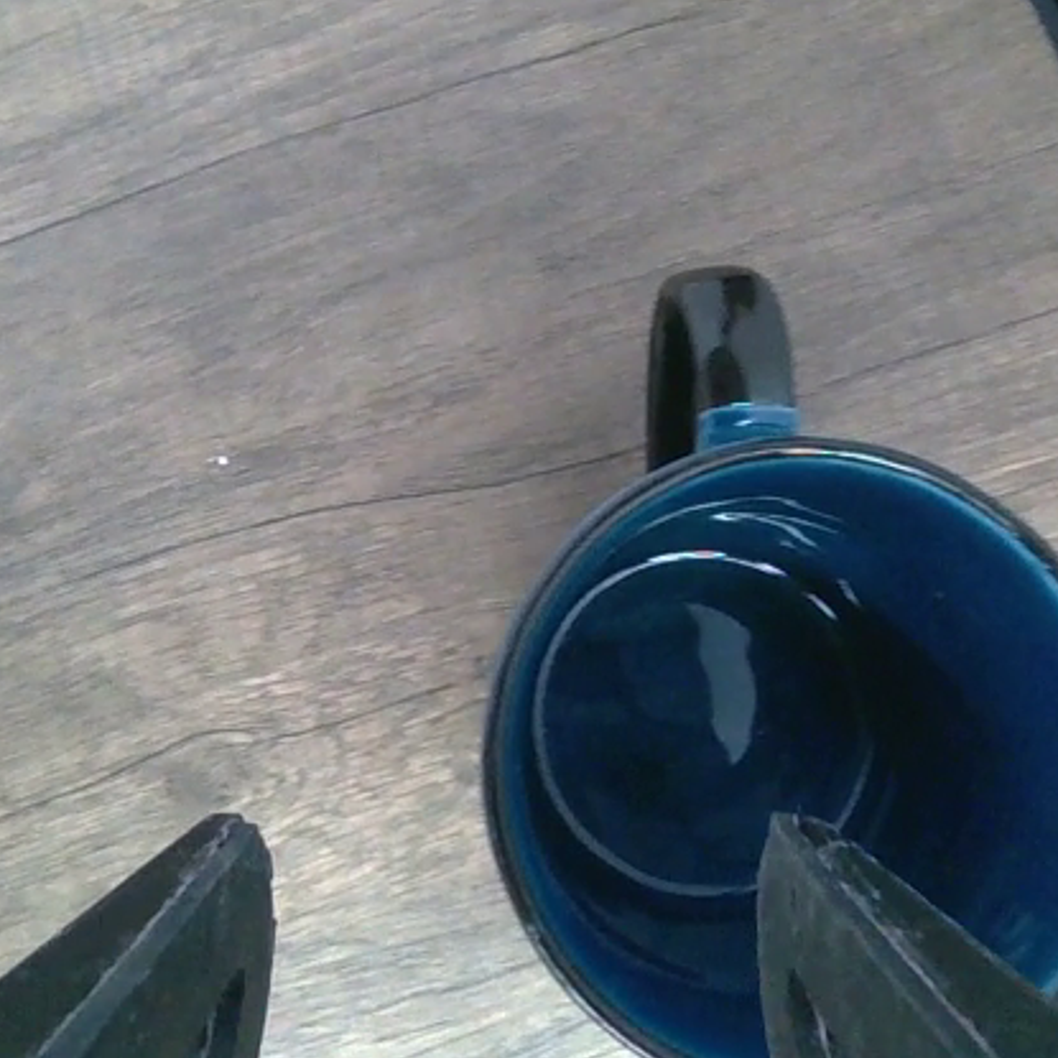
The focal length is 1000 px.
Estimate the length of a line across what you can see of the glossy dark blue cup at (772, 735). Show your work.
True span ~ 8.7 cm
Endpoints: (553, 970), (991, 503)
Apparent span = sqrt((991 - 553)**2 + (970 - 503)**2) = 640 px
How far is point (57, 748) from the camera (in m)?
0.22
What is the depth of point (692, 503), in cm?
14.9
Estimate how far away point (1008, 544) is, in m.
0.14
